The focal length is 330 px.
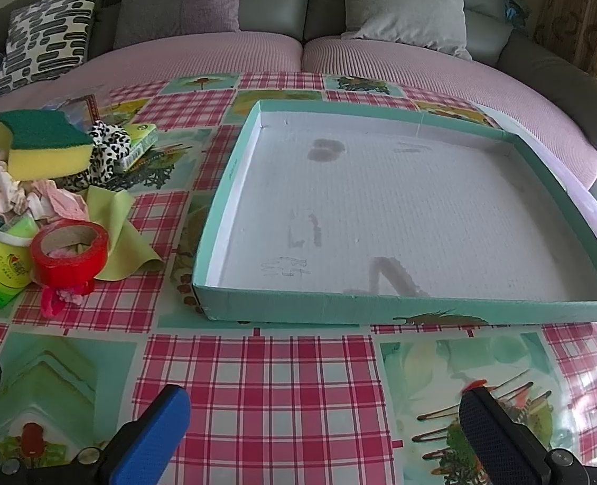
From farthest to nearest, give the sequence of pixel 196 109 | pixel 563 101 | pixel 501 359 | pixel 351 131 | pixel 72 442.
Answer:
1. pixel 563 101
2. pixel 196 109
3. pixel 351 131
4. pixel 501 359
5. pixel 72 442

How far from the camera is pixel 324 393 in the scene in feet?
0.456

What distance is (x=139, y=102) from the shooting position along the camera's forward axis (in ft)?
1.335

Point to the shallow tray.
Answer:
(576, 300)

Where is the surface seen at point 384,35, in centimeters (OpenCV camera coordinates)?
(23.1, -61.4, 78.4)

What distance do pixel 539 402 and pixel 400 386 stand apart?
0.289 ft

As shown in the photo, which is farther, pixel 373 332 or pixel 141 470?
pixel 373 332

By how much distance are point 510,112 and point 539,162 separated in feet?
1.298

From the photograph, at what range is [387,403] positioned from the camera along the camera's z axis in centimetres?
13.5

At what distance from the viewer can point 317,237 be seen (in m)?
0.211

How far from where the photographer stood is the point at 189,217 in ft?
0.745

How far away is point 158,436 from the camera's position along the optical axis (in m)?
0.076

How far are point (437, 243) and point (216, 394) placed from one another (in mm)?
170

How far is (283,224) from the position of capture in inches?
8.65

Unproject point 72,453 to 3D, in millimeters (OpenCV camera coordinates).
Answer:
(-114, 95, 104)

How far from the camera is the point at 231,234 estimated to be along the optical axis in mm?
212

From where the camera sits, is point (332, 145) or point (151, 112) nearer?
point (332, 145)

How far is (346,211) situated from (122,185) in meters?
0.195
